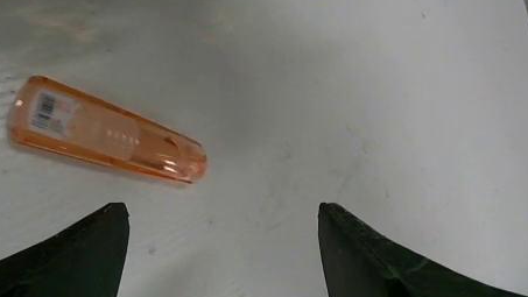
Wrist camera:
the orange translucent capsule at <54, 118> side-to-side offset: Left: 2.5 inches
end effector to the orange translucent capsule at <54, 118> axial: 1.6 inches
